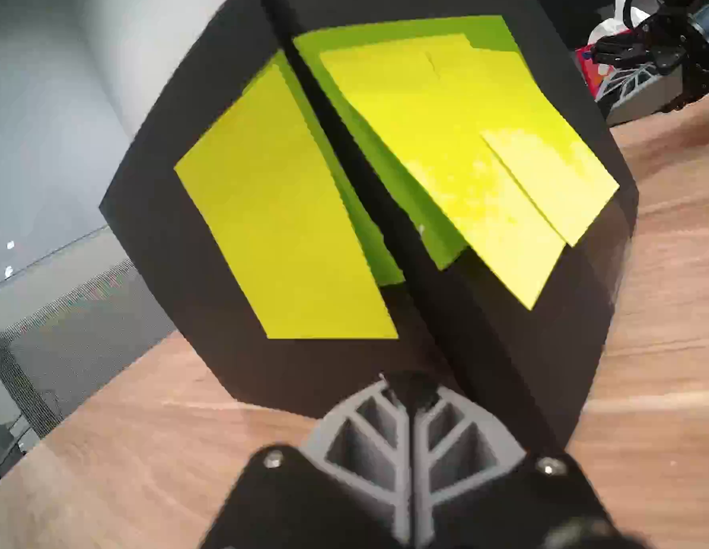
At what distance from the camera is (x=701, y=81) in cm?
23.5

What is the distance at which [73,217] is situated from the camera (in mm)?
2092

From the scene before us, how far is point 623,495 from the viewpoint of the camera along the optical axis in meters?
0.085

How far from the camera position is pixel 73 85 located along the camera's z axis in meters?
2.179

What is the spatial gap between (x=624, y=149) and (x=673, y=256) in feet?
0.823

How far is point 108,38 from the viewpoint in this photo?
2091 mm

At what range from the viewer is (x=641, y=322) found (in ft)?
0.448

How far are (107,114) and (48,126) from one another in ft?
1.228

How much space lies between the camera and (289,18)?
3.72 inches

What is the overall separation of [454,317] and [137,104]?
267.0 centimetres

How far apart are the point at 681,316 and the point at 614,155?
133mm

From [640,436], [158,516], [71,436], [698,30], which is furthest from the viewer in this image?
[71,436]

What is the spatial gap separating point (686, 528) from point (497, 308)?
2.84 inches

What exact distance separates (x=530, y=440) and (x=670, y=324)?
0.076 metres

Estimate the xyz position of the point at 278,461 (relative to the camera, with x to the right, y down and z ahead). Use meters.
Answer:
(-0.016, 0.037, 0.076)

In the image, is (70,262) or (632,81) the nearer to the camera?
(632,81)

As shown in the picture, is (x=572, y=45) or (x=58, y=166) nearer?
(x=572, y=45)

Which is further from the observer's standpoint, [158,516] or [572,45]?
[572,45]

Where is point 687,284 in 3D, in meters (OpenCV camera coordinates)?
(0.141, 0.004, 0.139)

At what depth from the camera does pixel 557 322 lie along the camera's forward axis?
119 millimetres

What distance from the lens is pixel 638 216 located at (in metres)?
0.213

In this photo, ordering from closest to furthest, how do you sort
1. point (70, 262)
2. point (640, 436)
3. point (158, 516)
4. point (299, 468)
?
point (299, 468) → point (640, 436) → point (158, 516) → point (70, 262)

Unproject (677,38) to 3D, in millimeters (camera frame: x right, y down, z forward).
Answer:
(247, -188, 235)
